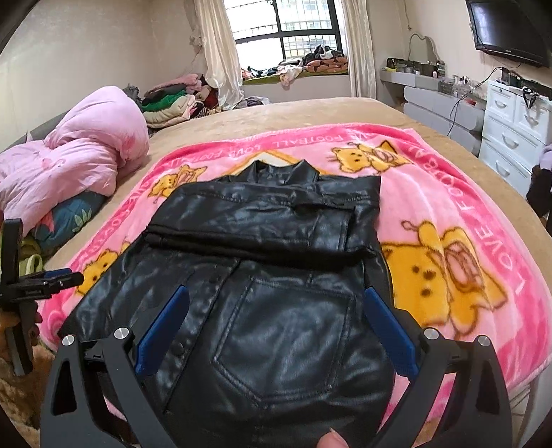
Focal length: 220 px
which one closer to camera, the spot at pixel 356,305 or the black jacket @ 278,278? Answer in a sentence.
The spot at pixel 356,305 is closer.
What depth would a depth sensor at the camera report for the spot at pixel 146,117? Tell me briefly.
1751mm from the camera.
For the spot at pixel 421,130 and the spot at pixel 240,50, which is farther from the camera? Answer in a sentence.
That's the spot at pixel 240,50.
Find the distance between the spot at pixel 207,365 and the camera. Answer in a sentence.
That's 192mm.
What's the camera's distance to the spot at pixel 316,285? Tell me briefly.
Looks like 264mm.
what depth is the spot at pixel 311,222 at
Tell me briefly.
Close to 308mm.
